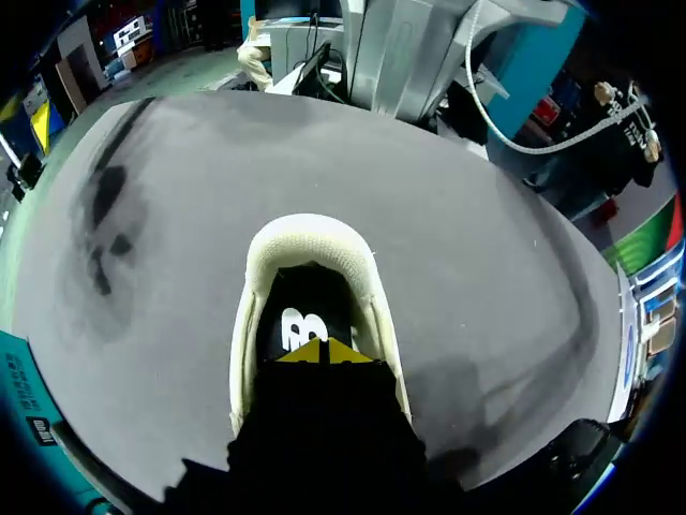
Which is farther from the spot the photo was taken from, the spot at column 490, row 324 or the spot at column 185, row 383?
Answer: spot at column 490, row 324
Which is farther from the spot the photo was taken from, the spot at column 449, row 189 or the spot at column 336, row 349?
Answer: spot at column 449, row 189
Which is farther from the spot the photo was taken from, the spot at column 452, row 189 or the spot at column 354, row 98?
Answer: spot at column 354, row 98
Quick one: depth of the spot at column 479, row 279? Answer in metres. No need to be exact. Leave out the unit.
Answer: 0.20
